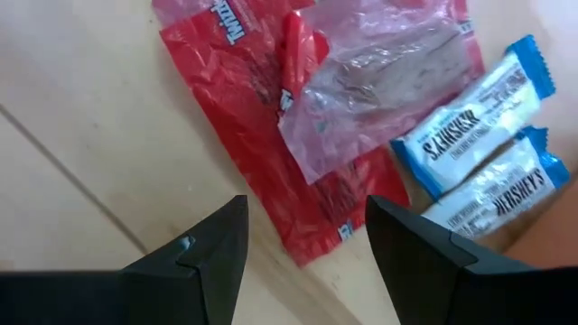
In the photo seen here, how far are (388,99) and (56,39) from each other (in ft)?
0.43

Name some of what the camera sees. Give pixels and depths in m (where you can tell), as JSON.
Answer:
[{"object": "red wrapper", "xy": [261, 117], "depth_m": 0.115}, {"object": "clear pinkish packet", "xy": [379, 73]}]

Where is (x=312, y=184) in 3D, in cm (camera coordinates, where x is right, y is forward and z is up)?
(1.0, 12.1, -1.0)

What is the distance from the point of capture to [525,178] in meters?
0.13

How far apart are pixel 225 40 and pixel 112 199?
7.5cm

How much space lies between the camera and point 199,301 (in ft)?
0.19

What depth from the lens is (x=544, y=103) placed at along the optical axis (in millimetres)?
154

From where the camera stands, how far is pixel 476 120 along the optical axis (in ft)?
0.43

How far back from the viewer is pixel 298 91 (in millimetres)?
112

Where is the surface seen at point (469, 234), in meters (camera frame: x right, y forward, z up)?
(0.079, 0.128, -0.032)

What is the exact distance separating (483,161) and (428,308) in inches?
3.68

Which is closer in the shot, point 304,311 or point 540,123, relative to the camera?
point 304,311

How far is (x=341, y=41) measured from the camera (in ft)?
0.39

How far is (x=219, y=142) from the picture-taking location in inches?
4.68

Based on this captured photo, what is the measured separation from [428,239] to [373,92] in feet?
0.23

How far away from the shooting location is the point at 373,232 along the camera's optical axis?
0.10 m

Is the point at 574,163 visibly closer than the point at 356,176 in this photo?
No

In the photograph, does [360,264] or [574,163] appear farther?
[574,163]
